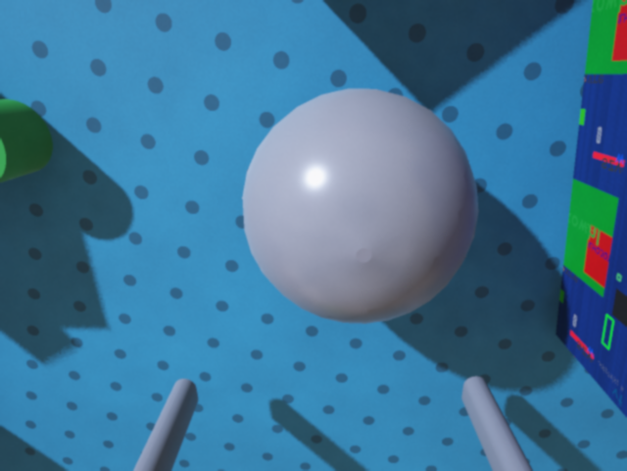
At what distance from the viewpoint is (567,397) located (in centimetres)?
16.6

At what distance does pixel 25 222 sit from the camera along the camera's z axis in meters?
0.149

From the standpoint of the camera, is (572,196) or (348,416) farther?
(348,416)

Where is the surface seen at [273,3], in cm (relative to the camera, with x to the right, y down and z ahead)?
(-1.2, -6.9, 11.8)

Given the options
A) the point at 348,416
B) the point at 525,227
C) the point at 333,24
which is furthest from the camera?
the point at 348,416

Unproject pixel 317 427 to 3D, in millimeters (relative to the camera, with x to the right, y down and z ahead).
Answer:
(2, 87, 179)

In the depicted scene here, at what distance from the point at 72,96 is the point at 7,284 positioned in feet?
0.274

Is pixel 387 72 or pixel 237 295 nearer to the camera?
pixel 387 72

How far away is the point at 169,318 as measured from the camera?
6.35 inches

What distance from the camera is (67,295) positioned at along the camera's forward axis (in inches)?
6.29

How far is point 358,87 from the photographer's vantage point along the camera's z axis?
12.5cm

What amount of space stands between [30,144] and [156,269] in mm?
58

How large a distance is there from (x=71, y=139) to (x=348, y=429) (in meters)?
0.161

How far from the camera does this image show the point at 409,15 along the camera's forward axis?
0.383 ft

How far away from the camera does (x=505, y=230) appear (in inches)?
5.51

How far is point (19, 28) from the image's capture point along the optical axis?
124 mm

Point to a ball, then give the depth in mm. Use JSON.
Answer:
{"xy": [360, 206], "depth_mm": 77}

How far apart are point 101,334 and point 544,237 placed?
6.97 inches
